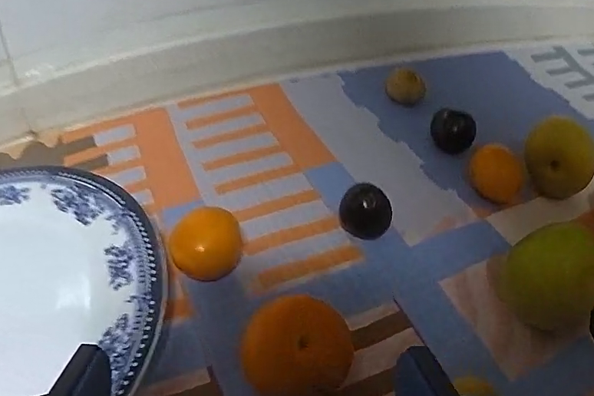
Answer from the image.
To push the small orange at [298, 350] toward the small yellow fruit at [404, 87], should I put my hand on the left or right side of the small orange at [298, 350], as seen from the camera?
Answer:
left
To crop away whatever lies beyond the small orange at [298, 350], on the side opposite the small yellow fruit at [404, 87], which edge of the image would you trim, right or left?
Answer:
left
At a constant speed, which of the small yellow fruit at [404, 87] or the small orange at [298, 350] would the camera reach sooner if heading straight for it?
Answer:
the small orange
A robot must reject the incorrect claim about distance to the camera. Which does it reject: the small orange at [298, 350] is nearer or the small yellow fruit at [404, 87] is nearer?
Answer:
the small yellow fruit is nearer
